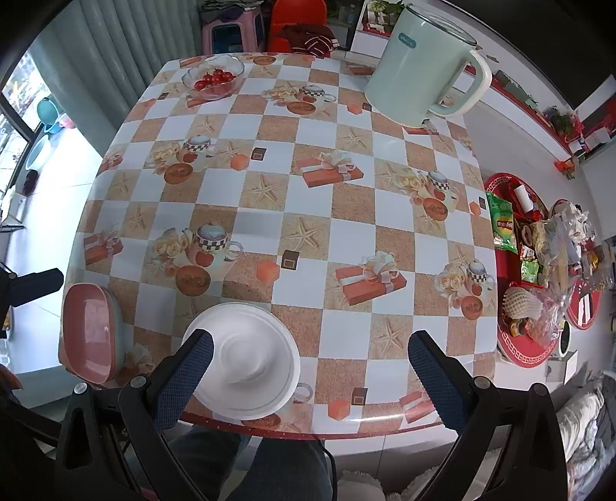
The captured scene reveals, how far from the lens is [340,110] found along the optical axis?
0.375 metres

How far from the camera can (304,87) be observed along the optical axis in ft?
1.249

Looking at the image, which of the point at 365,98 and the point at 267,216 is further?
the point at 365,98

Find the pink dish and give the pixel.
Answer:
[91,333]

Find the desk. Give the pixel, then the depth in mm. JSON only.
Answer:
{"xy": [347, 200], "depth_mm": 332}

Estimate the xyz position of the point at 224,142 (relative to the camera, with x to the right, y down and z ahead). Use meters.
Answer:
(-0.139, -0.197, 0.333)

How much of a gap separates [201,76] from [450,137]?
54.7cm

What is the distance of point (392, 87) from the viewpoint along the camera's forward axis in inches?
12.99

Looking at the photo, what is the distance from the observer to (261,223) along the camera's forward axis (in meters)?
0.311

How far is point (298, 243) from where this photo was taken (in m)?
0.310

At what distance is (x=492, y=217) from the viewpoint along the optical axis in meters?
0.553

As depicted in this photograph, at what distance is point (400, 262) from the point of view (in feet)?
1.055

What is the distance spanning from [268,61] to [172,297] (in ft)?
1.726

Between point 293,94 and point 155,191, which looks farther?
point 293,94

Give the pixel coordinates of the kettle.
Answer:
(420,66)

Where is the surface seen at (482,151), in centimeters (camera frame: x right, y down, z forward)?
(106.7, -69.0, 106.0)

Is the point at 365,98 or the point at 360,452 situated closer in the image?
the point at 365,98

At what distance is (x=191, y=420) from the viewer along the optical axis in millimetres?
241

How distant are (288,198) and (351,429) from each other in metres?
0.334

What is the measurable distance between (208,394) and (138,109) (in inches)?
22.08
